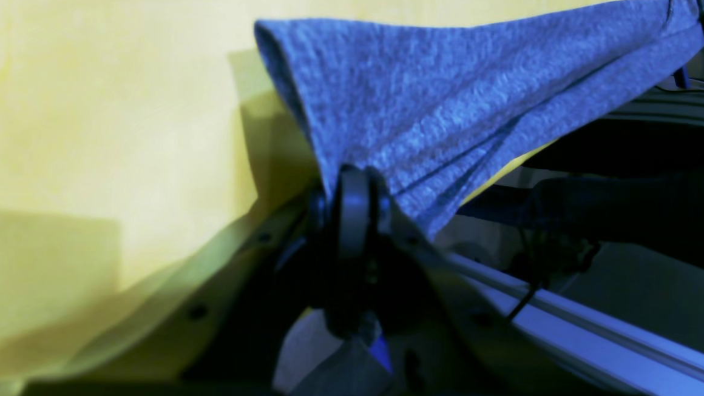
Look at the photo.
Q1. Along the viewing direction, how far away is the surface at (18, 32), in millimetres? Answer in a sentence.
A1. Along the camera's viewing axis, the surface at (18, 32) is 75 mm out.

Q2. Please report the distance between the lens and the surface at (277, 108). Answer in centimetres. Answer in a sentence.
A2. The surface at (277, 108) has a depth from the camera of 11.4 cm.

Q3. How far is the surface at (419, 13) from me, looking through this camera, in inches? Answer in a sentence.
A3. Seen from the camera, the surface at (419, 13) lies at a depth of 5.5 in.

